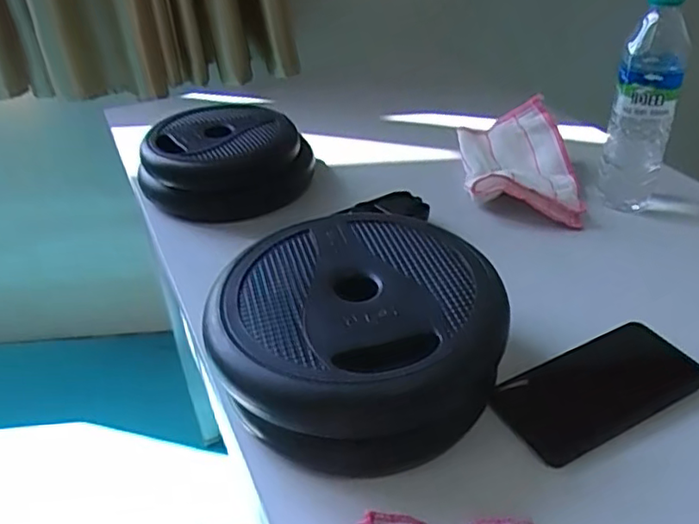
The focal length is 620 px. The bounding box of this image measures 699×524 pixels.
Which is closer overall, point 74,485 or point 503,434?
point 503,434

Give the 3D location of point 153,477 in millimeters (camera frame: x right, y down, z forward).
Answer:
(-431, 477, 1393)

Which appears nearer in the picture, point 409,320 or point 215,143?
point 409,320

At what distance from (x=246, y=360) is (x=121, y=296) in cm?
158.9

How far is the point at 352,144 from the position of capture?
2.711 feet

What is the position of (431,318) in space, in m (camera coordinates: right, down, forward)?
(0.053, 0.037, 0.400)

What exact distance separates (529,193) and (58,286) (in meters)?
1.574

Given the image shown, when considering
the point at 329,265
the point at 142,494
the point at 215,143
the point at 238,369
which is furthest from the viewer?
the point at 142,494

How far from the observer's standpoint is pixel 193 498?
4.497ft

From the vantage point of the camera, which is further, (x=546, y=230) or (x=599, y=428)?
(x=546, y=230)

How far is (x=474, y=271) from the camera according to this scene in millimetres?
438

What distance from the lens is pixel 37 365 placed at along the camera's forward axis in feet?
5.220

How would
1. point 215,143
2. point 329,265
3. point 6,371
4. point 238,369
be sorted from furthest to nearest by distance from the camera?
point 6,371 > point 215,143 > point 329,265 > point 238,369

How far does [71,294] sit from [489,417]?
168.4 centimetres

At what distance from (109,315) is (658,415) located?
1.747m

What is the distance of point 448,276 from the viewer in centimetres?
43.3

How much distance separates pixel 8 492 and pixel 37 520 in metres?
0.091

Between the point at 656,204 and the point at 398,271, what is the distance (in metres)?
0.375

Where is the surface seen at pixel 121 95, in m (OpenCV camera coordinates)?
(-0.389, -0.285, 1.079)

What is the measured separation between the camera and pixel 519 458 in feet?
1.326

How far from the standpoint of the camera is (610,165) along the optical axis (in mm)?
657

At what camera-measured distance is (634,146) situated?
62.9cm

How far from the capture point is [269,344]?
1.272 feet
